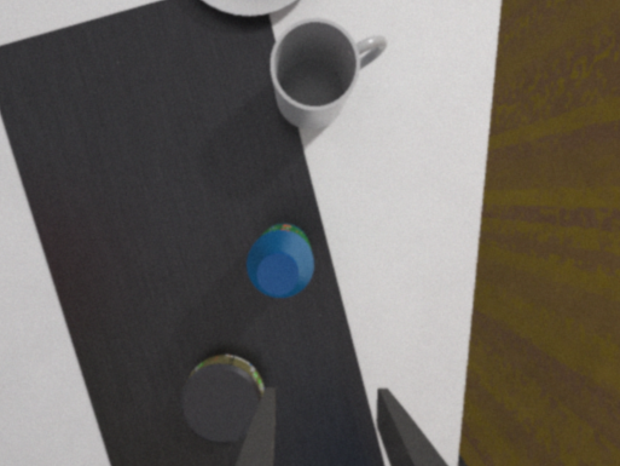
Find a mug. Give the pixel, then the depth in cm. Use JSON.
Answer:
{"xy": [318, 69], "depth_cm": 48.2}

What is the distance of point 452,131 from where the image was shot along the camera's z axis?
497mm

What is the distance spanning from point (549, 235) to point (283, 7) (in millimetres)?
719

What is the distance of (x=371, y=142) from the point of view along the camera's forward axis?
495mm

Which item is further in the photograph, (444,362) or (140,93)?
(444,362)

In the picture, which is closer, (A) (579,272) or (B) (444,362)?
(B) (444,362)

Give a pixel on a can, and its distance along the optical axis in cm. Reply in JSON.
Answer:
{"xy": [221, 398], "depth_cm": 47.3}

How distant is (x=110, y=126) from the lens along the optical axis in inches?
19.05

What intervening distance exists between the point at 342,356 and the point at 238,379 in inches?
4.50

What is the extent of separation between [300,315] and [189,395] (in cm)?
13.9

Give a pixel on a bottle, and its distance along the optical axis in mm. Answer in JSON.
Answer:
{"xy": [280, 264], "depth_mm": 337}

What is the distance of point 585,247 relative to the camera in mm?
831

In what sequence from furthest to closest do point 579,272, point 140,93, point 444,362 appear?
point 579,272
point 444,362
point 140,93

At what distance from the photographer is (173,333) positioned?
50.2cm

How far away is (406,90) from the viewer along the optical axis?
49.2 centimetres

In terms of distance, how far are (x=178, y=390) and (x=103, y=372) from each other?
0.08 meters

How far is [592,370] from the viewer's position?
788mm

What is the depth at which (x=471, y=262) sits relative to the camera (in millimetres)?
507

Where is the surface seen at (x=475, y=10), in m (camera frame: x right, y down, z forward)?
(0.166, -0.224, 0.488)

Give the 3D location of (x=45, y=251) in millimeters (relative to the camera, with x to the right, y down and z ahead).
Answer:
(-281, 19, 491)
